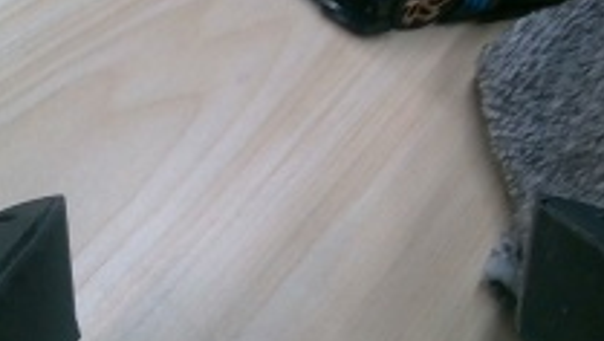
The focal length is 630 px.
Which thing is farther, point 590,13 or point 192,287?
point 590,13

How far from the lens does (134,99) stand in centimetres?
15.8

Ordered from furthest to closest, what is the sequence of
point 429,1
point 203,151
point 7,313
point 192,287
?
point 429,1 → point 203,151 → point 192,287 → point 7,313

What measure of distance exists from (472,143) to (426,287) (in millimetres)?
49

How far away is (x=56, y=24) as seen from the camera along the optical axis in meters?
0.17

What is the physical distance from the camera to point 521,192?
15.9cm

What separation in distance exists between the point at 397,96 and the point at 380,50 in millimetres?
17

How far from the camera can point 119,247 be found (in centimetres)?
13.6

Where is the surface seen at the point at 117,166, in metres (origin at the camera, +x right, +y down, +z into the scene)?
(-0.044, -0.001, 0.147)

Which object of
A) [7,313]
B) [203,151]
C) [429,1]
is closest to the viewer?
[7,313]

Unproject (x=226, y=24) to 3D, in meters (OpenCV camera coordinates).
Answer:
(-0.022, -0.042, 0.181)

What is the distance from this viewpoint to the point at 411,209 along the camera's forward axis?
0.16 metres

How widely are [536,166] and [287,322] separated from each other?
2.71 inches

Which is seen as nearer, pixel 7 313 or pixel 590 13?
pixel 7 313

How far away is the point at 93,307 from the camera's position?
0.417ft

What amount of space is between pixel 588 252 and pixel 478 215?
0.298ft

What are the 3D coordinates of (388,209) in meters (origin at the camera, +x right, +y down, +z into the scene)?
(0.021, 0.010, 0.160)

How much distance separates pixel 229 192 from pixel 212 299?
0.03 meters

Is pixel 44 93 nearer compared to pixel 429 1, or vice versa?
pixel 44 93

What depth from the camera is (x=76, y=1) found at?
0.17 metres

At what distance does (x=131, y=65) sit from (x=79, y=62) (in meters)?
0.01

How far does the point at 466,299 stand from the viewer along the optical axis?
0.15 metres

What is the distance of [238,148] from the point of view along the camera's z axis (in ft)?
0.52
